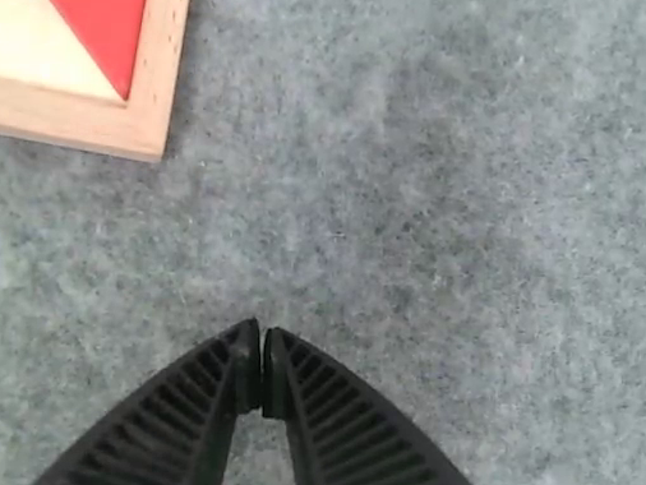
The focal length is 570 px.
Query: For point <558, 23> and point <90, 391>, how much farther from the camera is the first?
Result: About 4.7 cm further away.
